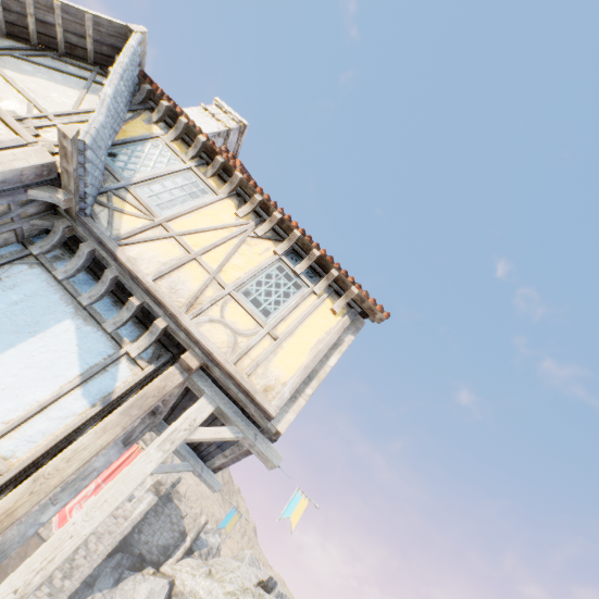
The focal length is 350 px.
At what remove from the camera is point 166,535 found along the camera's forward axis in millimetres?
35268

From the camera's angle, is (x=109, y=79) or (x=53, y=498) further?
(x=109, y=79)

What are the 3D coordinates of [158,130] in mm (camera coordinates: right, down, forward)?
(-2783, -3280, 6799)

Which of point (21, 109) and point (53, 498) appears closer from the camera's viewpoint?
point (53, 498)

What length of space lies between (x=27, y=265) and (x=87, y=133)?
2.07 m

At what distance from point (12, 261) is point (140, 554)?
40.4 m

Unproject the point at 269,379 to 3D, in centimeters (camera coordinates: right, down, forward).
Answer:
(-47, 118, 507)

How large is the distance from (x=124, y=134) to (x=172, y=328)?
393cm

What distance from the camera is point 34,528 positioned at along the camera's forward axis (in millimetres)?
5238

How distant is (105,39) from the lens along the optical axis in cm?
640

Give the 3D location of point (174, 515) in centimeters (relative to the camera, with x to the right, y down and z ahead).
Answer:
(-1349, 2313, 3640)

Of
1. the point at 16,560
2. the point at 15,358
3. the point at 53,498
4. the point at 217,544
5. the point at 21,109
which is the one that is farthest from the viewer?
the point at 217,544

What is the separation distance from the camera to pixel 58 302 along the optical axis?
4758 millimetres

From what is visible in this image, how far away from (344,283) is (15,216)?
203 inches

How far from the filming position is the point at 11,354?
4.17 meters

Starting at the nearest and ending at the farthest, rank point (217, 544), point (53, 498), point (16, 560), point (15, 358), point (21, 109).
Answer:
point (15, 358)
point (53, 498)
point (21, 109)
point (16, 560)
point (217, 544)

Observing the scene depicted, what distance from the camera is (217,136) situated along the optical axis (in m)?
11.0

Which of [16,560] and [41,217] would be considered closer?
[41,217]

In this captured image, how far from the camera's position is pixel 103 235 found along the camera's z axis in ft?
16.2

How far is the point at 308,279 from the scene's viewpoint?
21.8 ft

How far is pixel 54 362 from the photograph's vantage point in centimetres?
435

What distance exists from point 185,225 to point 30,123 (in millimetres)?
2529

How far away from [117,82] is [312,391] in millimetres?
5682
